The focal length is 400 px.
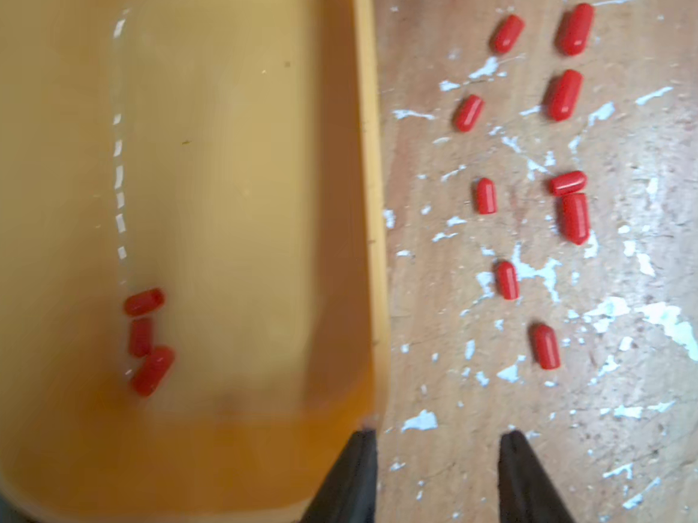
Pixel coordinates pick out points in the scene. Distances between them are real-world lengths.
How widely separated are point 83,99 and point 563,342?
0.875ft

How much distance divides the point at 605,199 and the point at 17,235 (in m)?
0.274

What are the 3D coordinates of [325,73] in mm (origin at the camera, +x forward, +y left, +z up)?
(213, 11, 93)

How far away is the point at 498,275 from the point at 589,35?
0.124 meters

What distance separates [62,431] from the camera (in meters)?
0.218

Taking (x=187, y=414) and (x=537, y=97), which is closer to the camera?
(x=537, y=97)

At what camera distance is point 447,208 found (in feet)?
0.667

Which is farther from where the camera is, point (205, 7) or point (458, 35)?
point (205, 7)

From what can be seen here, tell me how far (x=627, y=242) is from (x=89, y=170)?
0.906 ft

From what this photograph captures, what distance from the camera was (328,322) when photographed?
220mm

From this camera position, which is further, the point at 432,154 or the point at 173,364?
the point at 173,364

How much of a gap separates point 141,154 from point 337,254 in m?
0.117

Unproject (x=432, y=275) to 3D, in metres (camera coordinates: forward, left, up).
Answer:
(0.207, -0.045, -0.006)

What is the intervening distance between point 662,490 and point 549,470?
5.8 centimetres

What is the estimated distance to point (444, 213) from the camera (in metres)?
0.204

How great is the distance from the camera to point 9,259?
0.677ft

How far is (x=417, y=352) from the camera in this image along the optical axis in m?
0.212

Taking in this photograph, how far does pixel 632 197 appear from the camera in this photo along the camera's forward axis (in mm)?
181

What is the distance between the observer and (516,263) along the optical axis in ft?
0.646

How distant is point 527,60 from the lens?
18.9 cm

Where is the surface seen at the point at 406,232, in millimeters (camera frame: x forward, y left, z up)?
(209, -31, 14)
